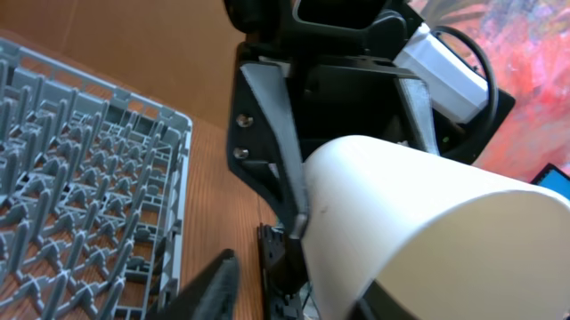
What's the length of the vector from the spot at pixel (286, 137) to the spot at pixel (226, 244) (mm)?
491 mm

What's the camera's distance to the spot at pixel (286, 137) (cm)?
12.7 cm

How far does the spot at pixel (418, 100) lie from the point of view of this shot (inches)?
6.3 in

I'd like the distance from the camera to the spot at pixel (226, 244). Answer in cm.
57.0 cm

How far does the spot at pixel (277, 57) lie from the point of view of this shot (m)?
0.166 m

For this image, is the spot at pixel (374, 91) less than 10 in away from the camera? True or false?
true

